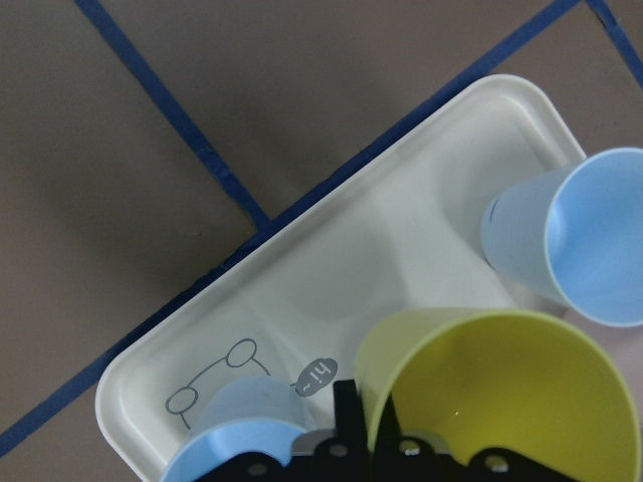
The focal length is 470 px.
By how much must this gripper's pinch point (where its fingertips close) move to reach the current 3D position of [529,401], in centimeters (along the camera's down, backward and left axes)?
(0.3, -1.7, -6.6)

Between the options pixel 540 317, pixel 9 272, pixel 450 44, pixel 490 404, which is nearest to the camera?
pixel 540 317

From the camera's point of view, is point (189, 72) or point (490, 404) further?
point (189, 72)

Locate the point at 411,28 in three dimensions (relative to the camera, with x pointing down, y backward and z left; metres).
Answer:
(-0.123, -0.267, -0.050)

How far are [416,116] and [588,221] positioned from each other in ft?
0.36

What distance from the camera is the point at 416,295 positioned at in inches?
10.63

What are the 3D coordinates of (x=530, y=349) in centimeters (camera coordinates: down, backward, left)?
(3.9, -17.0, -7.5)

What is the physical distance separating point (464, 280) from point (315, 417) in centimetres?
11.6

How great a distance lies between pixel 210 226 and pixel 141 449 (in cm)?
12.7

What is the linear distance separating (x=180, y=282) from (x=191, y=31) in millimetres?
136

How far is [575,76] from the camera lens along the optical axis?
0.28 meters

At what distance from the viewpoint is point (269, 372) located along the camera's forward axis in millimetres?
262

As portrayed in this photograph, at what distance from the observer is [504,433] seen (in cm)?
18.8

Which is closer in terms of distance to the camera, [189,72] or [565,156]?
[189,72]

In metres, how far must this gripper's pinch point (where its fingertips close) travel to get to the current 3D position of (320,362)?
0.11

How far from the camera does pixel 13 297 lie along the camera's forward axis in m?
0.24

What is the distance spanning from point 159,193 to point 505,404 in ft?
0.65

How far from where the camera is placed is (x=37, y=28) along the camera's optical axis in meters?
0.24

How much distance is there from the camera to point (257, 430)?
9.70 inches

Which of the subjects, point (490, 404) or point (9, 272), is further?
point (9, 272)

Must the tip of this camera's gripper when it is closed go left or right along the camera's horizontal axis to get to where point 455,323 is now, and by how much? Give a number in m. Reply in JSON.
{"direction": "right", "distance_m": 0.028}

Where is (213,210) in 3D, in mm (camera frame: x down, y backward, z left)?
(-18, -257, 61)

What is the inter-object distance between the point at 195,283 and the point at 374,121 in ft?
0.45

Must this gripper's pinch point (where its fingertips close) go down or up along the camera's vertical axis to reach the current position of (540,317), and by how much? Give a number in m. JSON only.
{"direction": "up", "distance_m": 0.033}

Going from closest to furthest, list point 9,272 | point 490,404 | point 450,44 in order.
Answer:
point 490,404 → point 9,272 → point 450,44

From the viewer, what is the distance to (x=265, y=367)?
0.26 m

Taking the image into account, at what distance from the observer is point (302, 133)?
0.26 meters
